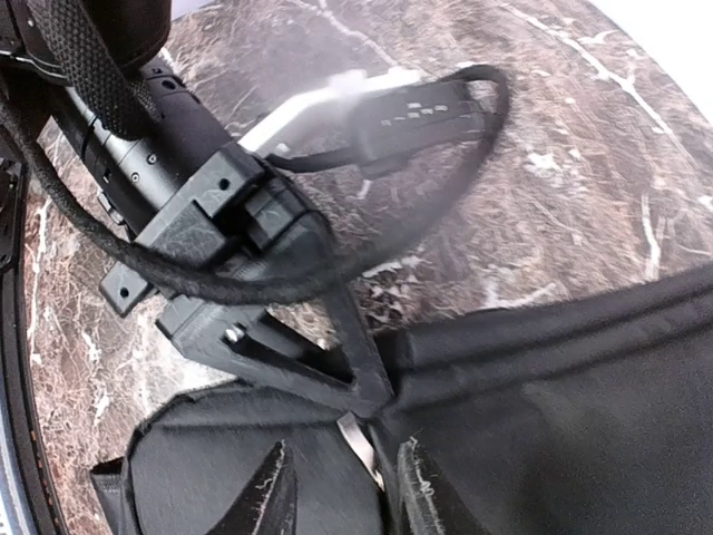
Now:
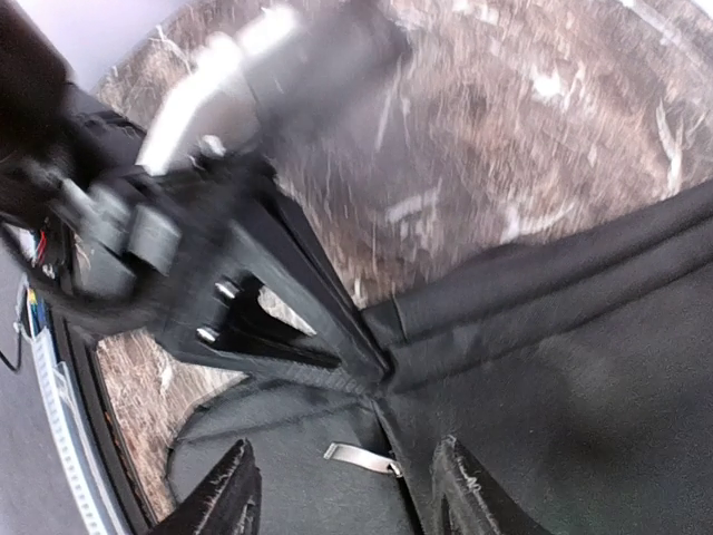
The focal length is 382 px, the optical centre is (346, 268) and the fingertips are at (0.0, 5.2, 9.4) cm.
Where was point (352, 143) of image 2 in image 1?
[335, 187]
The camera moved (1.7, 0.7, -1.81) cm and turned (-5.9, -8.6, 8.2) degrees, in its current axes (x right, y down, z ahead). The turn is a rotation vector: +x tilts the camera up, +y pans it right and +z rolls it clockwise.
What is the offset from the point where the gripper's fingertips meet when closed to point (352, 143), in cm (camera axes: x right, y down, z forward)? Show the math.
Same point in image 1: (335, 187)
Lens distortion: small
With the camera's turn undone = (335, 187) rotated by (5.9, 8.6, -8.2) degrees = (378, 143)
Disparity in x = 378 - 352 = 26 px
Pixels from centre = 378 - 346 = 32 px
Depth = (focal length * move right - pixels from centre * move ahead) / disparity = (382 * 1.7 - 32 * (-1.81)) / 26 = (649.4 - (-57.92)) / 26 = 707.32 / 26 = 27.2 cm
Right of the camera: about 0.5 cm
Down from the camera: about -9.2 cm
From the fingertips = (right, down, depth) - fingertips = (0.5, -9.2, 27.2) - (0.0, 5.2, 9.4) = (0.5, -14.4, 17.8) cm
Between the fingers? no
